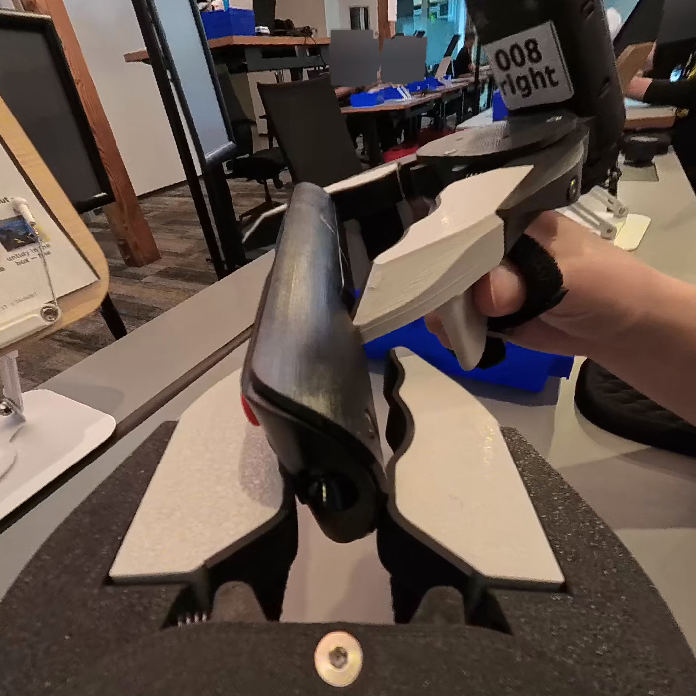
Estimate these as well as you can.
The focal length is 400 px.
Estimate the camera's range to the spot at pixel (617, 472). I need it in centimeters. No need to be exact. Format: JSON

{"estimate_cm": 31}

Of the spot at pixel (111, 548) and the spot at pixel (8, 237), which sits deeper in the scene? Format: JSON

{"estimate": "spot at pixel (8, 237)"}

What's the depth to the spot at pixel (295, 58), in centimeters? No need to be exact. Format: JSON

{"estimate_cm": 252}

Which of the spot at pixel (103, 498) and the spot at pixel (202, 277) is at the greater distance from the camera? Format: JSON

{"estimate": "spot at pixel (202, 277)"}

